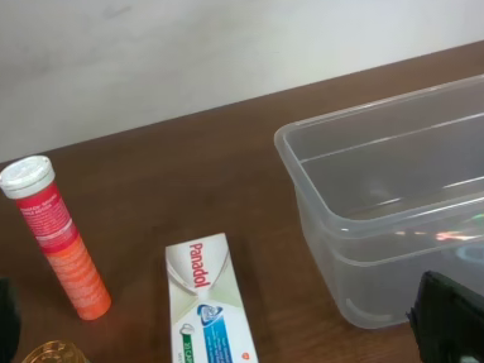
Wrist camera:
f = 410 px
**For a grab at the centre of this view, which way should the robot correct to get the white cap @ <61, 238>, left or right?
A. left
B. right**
A

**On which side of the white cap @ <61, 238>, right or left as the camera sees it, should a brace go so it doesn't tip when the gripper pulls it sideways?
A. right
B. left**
A

